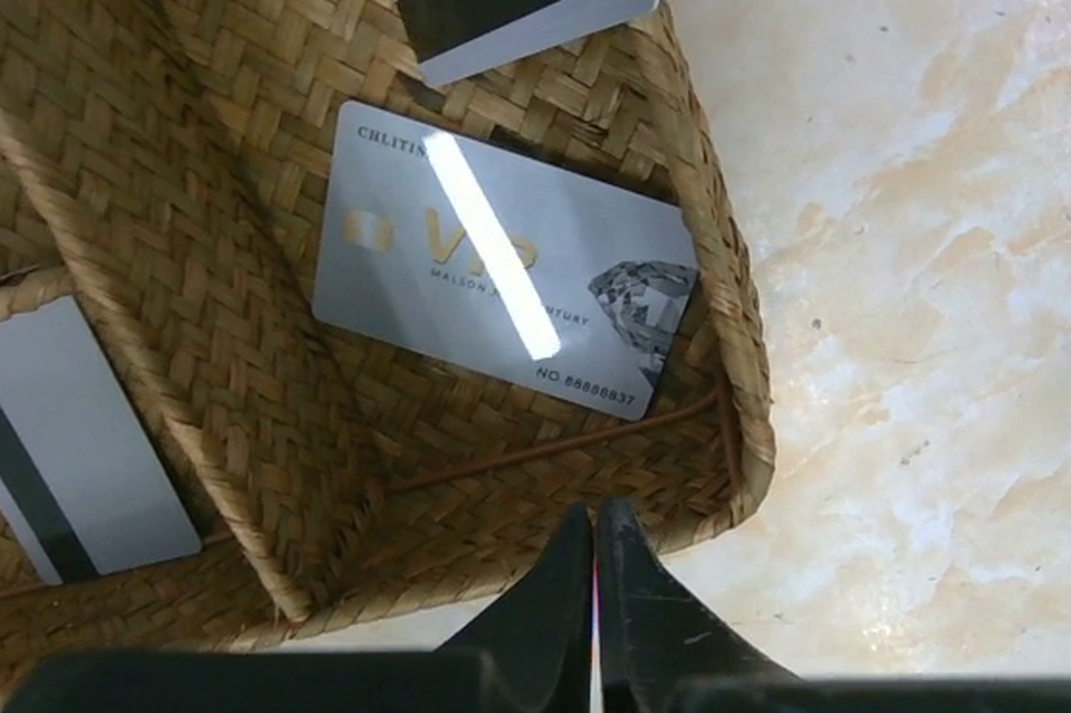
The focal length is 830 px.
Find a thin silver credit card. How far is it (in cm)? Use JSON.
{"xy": [504, 266], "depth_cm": 19.1}
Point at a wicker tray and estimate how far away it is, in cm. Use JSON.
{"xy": [379, 473], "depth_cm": 21.8}
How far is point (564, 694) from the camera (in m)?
0.072
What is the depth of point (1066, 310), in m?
0.192
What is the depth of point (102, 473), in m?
0.224
